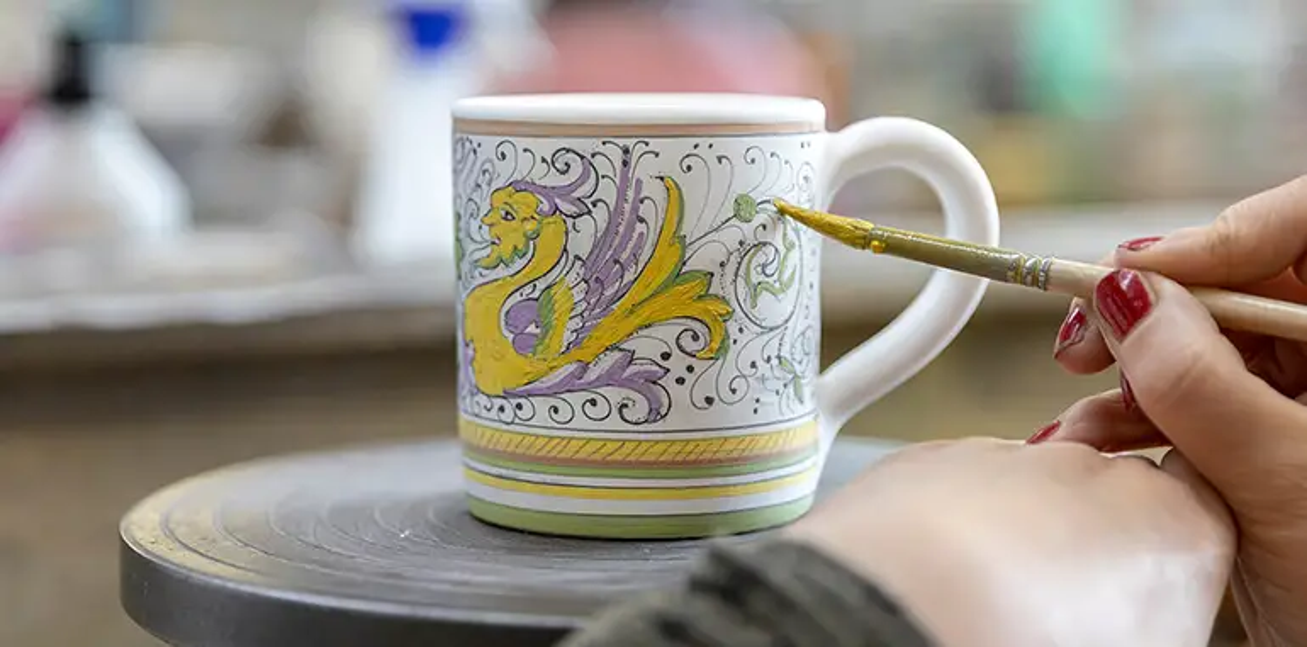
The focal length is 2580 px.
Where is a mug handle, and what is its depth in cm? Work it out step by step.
Pixel: (942, 284)
Endpoints: (824, 457), (929, 124)
Size in pixels = √((929 - 824)² + (457 - 124)²) = 349 px
Physical size ≈ 8.0 cm
Depth = focal length · physical size / size in pixels = 2580 · 8.0 / 349 = 59.1 cm
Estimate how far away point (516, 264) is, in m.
0.560
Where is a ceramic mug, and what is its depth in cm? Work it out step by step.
Pixel: (673, 308)
Endpoints: (459, 425), (963, 150)
Size in pixels = √((963 - 459)² + (425 - 150)²) = 574 px
Physical size ≈ 12.5 cm
Depth = focal length · physical size / size in pixels = 2580 · 12.5 / 574 = 56.2 cm
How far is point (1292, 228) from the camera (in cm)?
53.7
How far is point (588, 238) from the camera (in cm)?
55.2
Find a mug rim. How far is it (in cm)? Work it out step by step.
Pixel: (637, 112)
Endpoints: (454, 112), (824, 112)
Size in pixels = 824 - 454 = 370 px
Physical size ≈ 8.0 cm
Depth = focal length · physical size / size in pixels = 2580 · 8.0 / 370 = 55.8 cm
